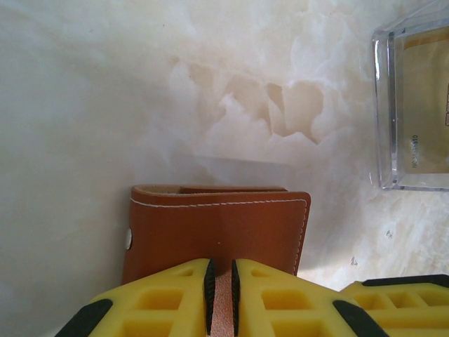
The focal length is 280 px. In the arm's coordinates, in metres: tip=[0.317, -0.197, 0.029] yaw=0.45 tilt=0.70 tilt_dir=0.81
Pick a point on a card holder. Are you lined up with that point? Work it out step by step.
Card holder: at (217, 225)
Where the gripper would land if lowered vertically: (218, 268)
Gap right in the image ≈ -0.001 m
Gap up in the image ≈ 0.017 m
Image right, in the arm's axes = (cos(yaw), sin(yaw)) = (cos(0.45), sin(0.45)) = (0.900, 0.435)
Image up, in the arm's axes = (-sin(yaw), cos(yaw)) = (-0.435, 0.900)
Move = gap right * image right + gap up * image up = -0.001 * (0.900, 0.435) + 0.017 * (-0.435, 0.900) = (-0.008, 0.015) m
New position = tip + move = (0.317, -0.197) + (-0.008, 0.015) = (0.309, -0.182) m
Distance to move = sqrt((-0.008)^2 + 0.015^2) = 0.017 m
Lined up (within 0.02 m)? 0.017 < 0.02, so yes
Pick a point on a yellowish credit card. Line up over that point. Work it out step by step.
Yellowish credit card: at (429, 105)
Where the gripper would land if lowered vertically: (218, 268)
Gap right in the image ≈ 0.153 m
Gap up in the image ≈ 0.056 m
Image right, in the arm's axes = (cos(yaw), sin(yaw)) = (cos(0.45), sin(0.45)) = (0.900, 0.435)
Image up, in the arm's axes = (-sin(yaw), cos(yaw)) = (-0.435, 0.900)
Move = gap right * image right + gap up * image up = 0.153 * (0.900, 0.435) + 0.056 * (-0.435, 0.900) = (0.113, 0.117) m
New position = tip + move = (0.317, -0.197) + (0.113, 0.117) = (0.430, -0.080) m
Distance to move = sqrt(0.113^2 + 0.117^2) = 0.163 m
Lined up to begin with (within 0.02 m)? 0.163 >= 0.02, so no
